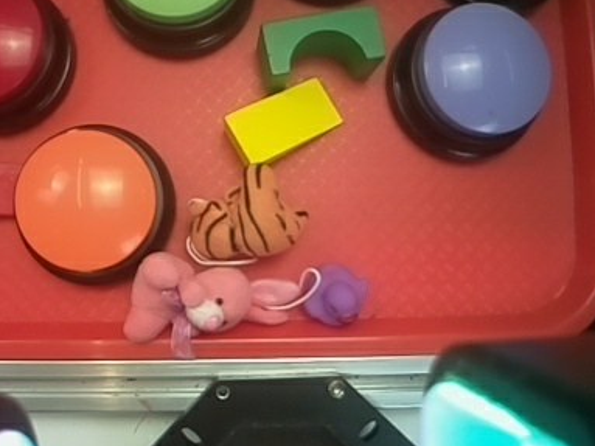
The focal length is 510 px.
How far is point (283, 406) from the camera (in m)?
0.264
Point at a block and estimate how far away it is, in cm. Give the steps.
Position in the image: (283, 120)
Edges: (270, 97), (296, 148)
Size in pixels = sqrt((296 - 270)**2 + (148 - 97)**2) = 57 px
Actual size ~ 3.1 cm
Distance from the camera = focal length * actual size / size in pixels = 510 * 3.1 / 57 = 27.7 cm
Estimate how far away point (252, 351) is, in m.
0.275
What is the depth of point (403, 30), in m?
0.295
